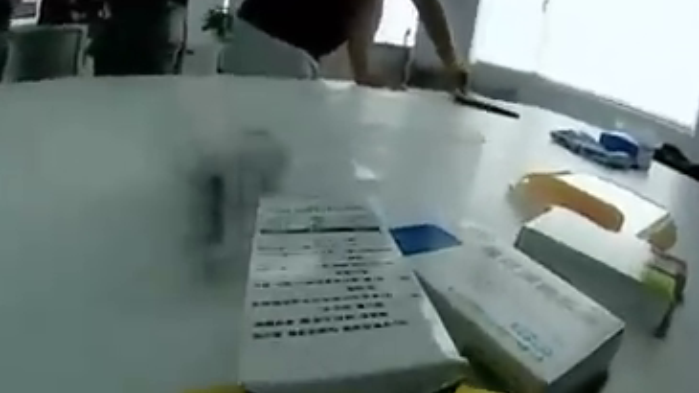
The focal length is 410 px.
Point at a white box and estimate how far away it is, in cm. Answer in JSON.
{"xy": [345, 332], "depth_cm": 9.2}
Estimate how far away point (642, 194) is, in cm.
58.4
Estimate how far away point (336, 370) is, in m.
0.081
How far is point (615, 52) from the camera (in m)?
2.077
